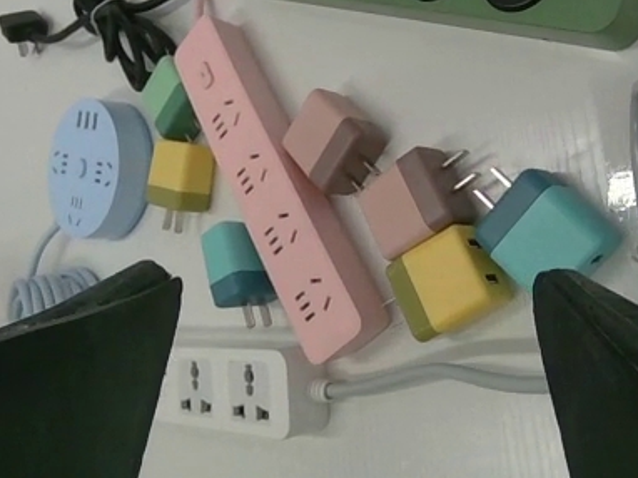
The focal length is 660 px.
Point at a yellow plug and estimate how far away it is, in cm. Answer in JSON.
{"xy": [445, 281], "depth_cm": 29.4}
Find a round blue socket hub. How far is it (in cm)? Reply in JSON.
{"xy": [104, 144], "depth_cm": 47.6}
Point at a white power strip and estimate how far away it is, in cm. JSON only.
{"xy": [232, 390], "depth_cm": 37.2}
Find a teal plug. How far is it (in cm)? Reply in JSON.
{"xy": [541, 228], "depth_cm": 26.7}
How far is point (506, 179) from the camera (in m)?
0.300
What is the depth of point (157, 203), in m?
0.436
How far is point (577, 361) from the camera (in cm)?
11.9
